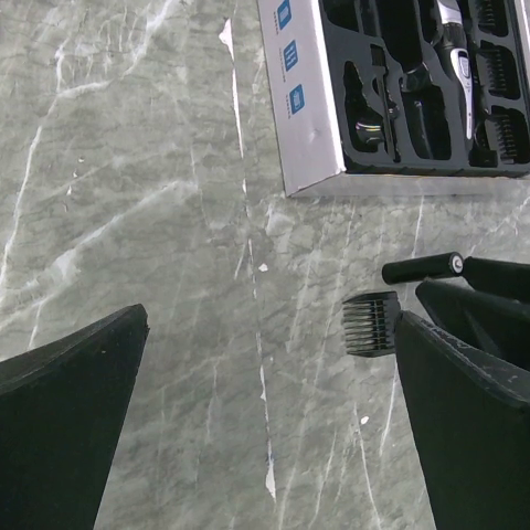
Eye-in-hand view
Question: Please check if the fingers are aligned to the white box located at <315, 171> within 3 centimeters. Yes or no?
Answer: No

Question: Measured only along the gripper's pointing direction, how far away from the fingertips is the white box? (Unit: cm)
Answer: 14.2 centimeters

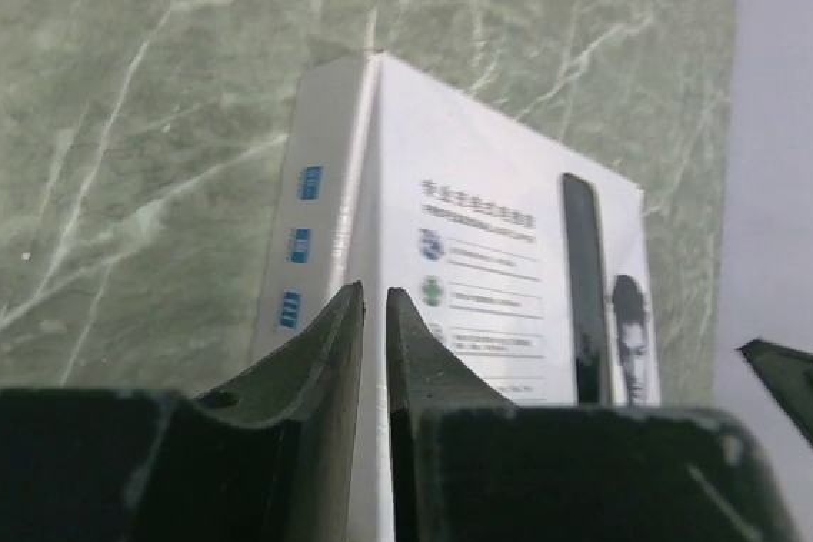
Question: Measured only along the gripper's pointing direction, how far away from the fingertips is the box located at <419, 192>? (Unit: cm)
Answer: 9.1 centimeters

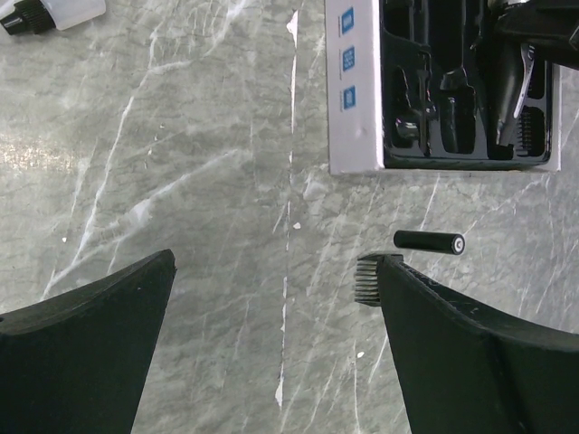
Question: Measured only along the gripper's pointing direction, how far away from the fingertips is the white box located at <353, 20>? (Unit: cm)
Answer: 20.2 centimeters

